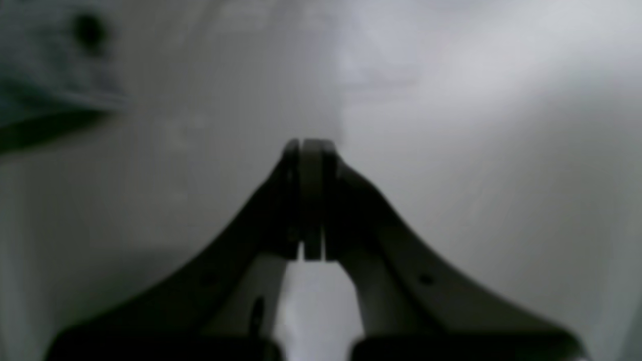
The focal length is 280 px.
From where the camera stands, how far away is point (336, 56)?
0.178 m

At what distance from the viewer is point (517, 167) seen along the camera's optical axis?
0.671 feet

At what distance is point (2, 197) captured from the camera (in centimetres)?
14.3

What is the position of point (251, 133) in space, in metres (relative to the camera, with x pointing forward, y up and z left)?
(0.168, 0.028, 0.042)

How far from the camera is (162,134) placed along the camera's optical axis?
158 mm

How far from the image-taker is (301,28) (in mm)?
173

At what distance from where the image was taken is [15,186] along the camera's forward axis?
0.144 meters

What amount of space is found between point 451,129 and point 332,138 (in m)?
0.085

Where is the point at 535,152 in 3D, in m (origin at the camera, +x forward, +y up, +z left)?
(0.207, 0.021, -0.159)

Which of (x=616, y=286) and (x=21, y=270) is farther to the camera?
(x=616, y=286)

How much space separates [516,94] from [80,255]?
29.6 centimetres

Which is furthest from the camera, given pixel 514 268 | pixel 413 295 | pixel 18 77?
pixel 514 268

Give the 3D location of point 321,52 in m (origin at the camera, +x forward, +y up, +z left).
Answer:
(0.176, 0.080, 0.000)

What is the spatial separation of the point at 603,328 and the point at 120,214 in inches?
14.15

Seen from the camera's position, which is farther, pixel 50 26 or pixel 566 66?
pixel 566 66

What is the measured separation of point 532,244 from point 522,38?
15.2cm

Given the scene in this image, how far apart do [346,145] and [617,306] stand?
26.1 cm

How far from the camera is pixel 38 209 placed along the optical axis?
146 millimetres

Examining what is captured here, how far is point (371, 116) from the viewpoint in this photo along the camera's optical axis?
18.3 centimetres

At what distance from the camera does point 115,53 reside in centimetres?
15.3

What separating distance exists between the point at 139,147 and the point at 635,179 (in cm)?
36.7

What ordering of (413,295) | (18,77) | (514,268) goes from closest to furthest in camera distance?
(413,295)
(18,77)
(514,268)

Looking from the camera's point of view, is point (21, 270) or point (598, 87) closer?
point (21, 270)
